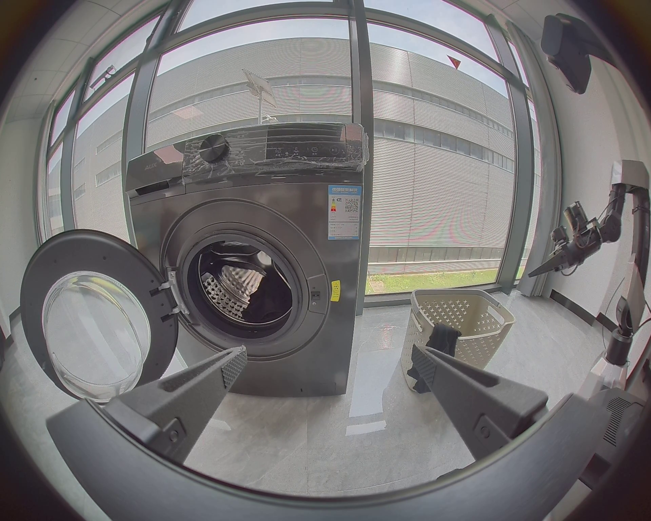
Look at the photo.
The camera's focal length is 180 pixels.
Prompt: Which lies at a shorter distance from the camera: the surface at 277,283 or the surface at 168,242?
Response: The surface at 168,242 is closer.

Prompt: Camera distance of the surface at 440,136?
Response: The camera is 32.4 inches from the surface at 440,136.

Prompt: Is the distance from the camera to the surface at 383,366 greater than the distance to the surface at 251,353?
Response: yes

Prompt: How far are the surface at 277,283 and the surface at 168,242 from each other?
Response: Estimated: 14.8 inches.

